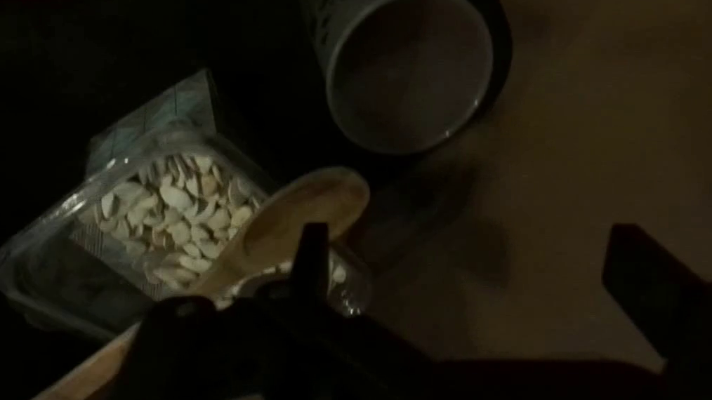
What's the depth of the point at (347, 360) in this frame? Report lengths in inches.
Roughly 3.4 inches.

Depth reading at the point at (605, 95)? Report lengths in inches.
Roughly 20.2 inches.

Guess how far the point at (76, 192) is from the lens. Report lengths in inches.
Roughly 11.7 inches.

between the point at (95, 102) and the point at (535, 90) which is further from camera
The point at (535, 90).

